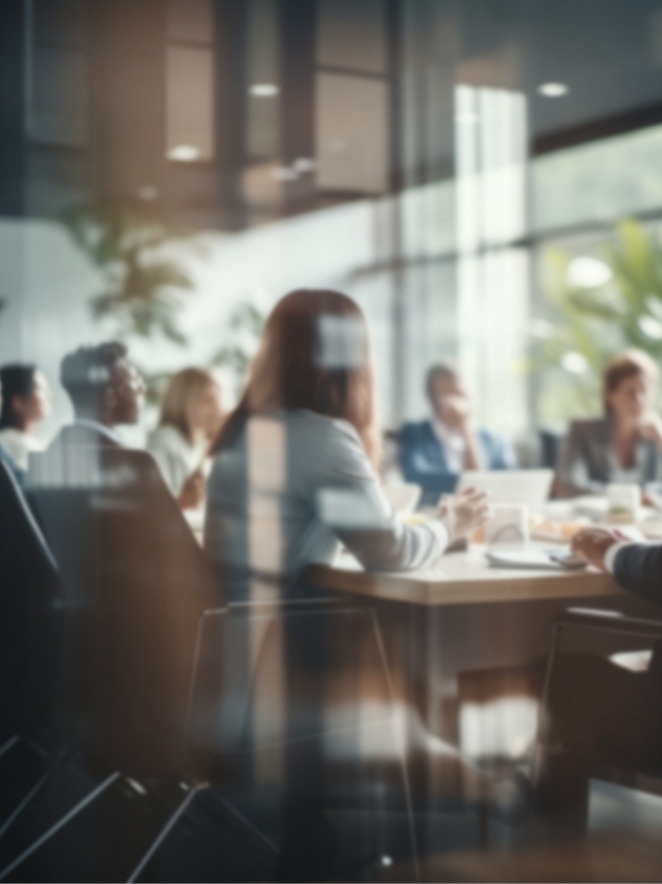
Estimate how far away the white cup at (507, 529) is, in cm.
237.1
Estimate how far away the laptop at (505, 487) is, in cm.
257.2
